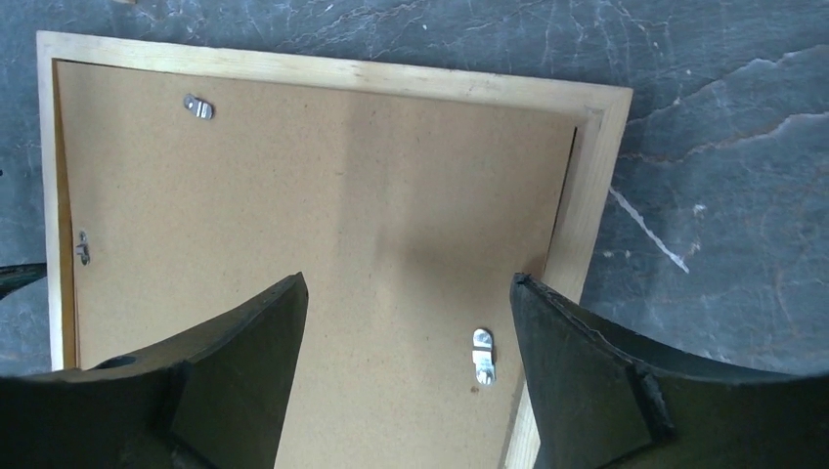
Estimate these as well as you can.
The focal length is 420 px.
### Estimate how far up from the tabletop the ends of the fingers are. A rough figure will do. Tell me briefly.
The tool tip's height over the tabletop is 5 centimetres.

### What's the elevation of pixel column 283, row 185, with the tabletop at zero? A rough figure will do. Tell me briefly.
Relative to the tabletop, the height of pixel column 283, row 185 is 2 centimetres.

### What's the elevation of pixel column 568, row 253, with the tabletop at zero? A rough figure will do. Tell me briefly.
Measured up from the tabletop, pixel column 568, row 253 is at 2 centimetres.

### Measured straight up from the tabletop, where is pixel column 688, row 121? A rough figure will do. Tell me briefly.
Relative to the tabletop, the height of pixel column 688, row 121 is 0 centimetres.

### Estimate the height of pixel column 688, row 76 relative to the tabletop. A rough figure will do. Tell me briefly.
Pixel column 688, row 76 is 0 centimetres above the tabletop.

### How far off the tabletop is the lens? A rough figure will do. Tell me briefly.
The camera is 18 centimetres above the tabletop.

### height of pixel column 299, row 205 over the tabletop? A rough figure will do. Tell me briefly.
Relative to the tabletop, the height of pixel column 299, row 205 is 2 centimetres.

